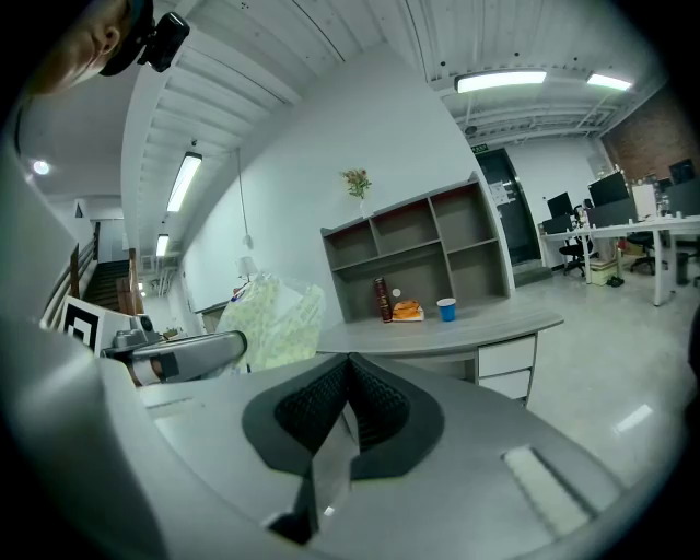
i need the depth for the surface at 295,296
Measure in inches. roughly 6.7 in
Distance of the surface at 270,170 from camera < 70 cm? no
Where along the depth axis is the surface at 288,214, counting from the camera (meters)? roughly 1.243 m
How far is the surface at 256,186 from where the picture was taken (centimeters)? roughly 139.7 cm
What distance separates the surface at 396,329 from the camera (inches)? roughly 27.5 in
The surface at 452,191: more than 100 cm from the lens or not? no
